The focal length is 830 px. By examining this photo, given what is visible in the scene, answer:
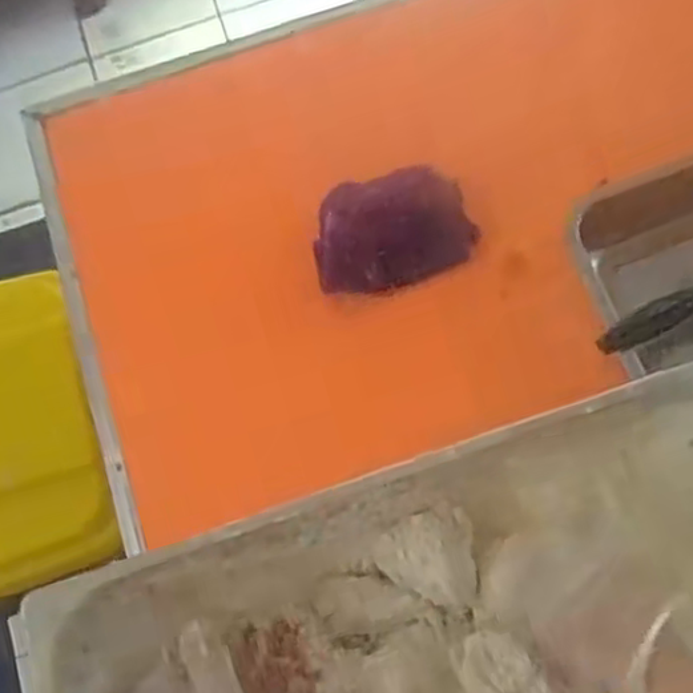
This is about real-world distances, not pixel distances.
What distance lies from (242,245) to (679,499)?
0.554 meters

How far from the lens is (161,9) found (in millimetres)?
2123

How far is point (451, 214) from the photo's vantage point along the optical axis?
749 mm

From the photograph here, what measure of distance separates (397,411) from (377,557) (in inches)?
8.10

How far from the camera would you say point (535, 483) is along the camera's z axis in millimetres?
644

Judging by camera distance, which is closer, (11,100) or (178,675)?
(178,675)

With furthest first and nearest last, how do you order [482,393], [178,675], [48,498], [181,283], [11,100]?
1. [11,100]
2. [48,498]
3. [181,283]
4. [482,393]
5. [178,675]

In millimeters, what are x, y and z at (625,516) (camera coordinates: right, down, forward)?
(226, 138, 643)

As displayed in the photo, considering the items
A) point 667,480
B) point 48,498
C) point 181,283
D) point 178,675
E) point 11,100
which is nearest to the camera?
point 178,675

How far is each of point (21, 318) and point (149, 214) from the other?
49.8 cm

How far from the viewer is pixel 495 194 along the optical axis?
3.228ft

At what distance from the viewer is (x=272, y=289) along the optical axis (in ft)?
3.198

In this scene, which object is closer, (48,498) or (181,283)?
(181,283)

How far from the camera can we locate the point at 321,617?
24.85 inches

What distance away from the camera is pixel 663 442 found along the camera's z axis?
64.8cm

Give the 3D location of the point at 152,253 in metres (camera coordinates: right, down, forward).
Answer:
(-0.207, -0.096, 0.927)

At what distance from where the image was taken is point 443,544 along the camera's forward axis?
2.002 ft

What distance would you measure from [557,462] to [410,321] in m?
0.213

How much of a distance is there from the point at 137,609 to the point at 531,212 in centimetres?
63.2

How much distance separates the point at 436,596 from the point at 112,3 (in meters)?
1.891

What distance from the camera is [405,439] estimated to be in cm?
81.5

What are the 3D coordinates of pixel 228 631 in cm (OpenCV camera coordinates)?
(-9.0, 22.0, 62.7)
